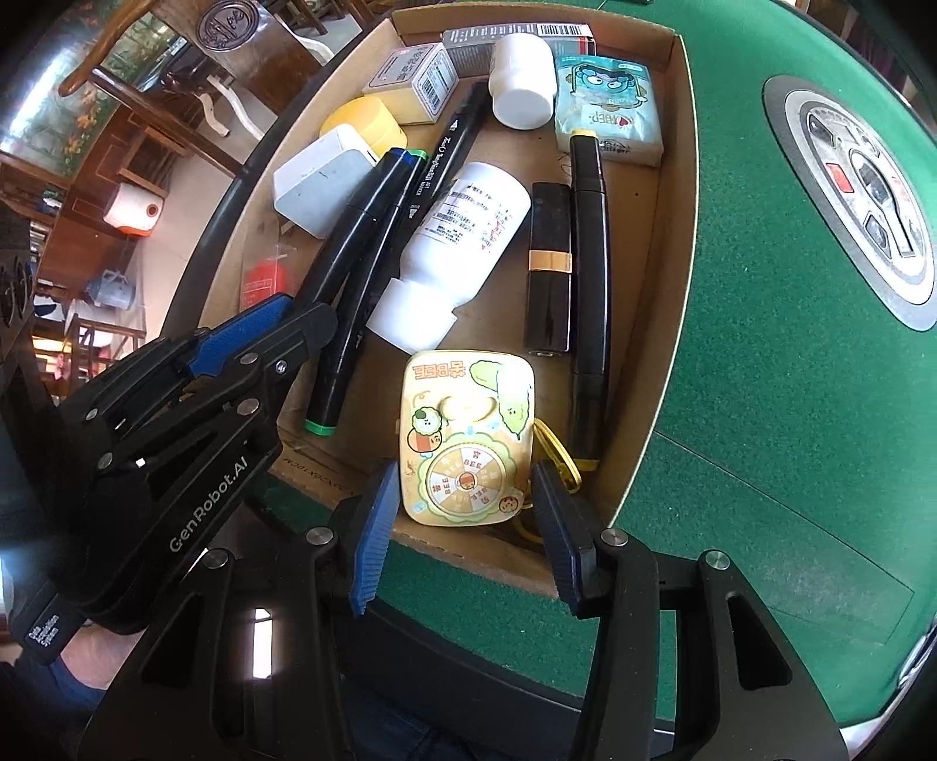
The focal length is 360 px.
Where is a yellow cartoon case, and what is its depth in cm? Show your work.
Location: (468, 421)
Edges: (464, 527), (467, 350)
Apparent span = sqrt((467 - 464)^2 + (527 - 350)^2) = 177 px
Real span ≈ 5.9 cm
Depth = focal length * real span / apparent span = 360 * 5.9 / 177 = 12.0 cm
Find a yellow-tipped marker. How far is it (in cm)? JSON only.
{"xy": [588, 280], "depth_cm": 12.3}
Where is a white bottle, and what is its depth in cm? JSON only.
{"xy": [462, 233], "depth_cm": 11.7}
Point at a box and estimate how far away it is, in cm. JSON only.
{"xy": [674, 175], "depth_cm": 11.8}
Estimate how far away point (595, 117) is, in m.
0.123
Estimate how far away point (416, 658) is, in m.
0.136
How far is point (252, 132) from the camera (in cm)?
113.2
